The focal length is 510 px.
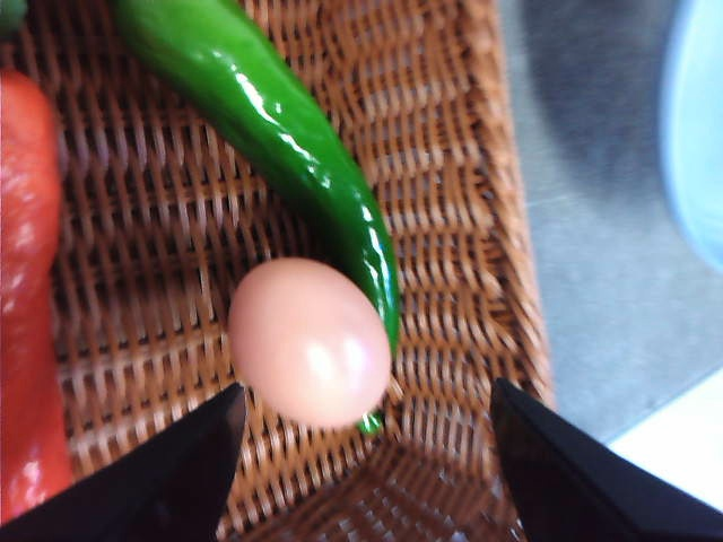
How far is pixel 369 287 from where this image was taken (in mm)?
170

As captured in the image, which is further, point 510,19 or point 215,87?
point 510,19

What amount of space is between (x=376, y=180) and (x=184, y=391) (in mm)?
98

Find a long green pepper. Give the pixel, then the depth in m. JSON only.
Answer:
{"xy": [284, 148], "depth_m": 0.149}

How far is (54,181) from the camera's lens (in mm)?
119

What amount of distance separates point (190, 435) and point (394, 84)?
0.430 feet

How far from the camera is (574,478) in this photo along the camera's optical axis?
8.4 cm

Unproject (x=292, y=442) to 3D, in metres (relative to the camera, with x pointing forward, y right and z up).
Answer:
(0.188, -0.031, -0.063)

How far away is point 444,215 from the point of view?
0.587 feet

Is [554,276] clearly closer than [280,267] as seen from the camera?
No

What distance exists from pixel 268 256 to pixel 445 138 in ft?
0.238

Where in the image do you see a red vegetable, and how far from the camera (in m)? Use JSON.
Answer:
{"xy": [25, 294], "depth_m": 0.116}

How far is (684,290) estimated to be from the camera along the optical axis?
345 millimetres

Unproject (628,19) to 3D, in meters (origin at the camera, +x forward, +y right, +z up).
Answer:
(0.307, 0.151, 0.149)

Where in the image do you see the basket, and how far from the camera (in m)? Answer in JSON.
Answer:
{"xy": [475, 203], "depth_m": 0.172}

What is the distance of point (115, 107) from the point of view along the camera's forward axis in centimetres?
15.1

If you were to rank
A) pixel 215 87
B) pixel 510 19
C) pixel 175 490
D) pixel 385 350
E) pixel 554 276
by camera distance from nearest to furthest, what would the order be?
1. pixel 175 490
2. pixel 215 87
3. pixel 385 350
4. pixel 510 19
5. pixel 554 276

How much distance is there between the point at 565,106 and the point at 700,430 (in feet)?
0.823

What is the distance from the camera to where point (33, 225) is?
0.114 meters

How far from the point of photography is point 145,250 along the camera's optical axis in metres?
0.157
